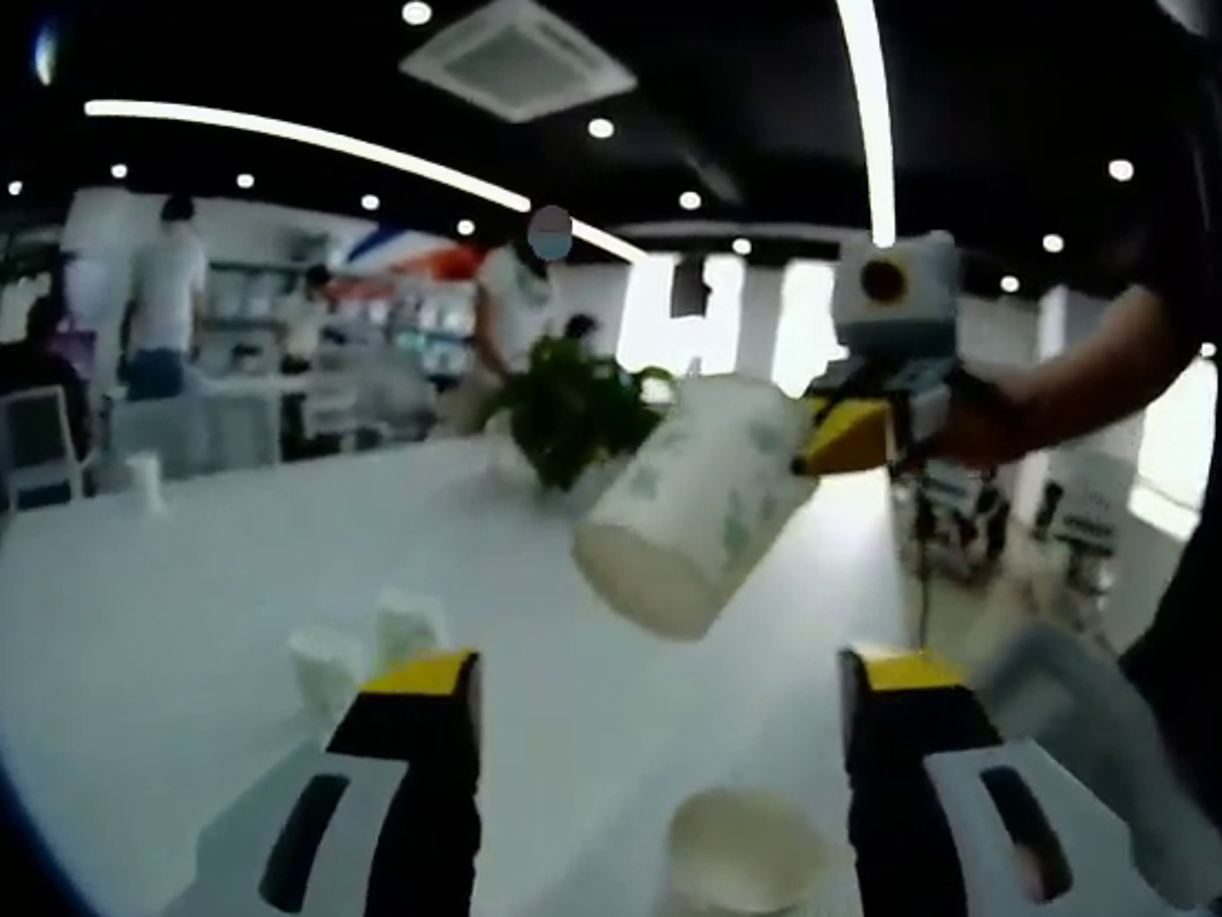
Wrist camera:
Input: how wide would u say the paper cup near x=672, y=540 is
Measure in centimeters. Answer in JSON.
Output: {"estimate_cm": 6}
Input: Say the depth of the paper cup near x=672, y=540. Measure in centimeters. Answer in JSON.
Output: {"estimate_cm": 14}
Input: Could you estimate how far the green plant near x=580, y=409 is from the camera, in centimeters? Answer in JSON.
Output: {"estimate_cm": 73}
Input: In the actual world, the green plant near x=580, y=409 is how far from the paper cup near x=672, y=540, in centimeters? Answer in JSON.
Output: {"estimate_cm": 61}
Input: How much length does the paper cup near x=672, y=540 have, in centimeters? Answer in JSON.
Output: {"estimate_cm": 10}
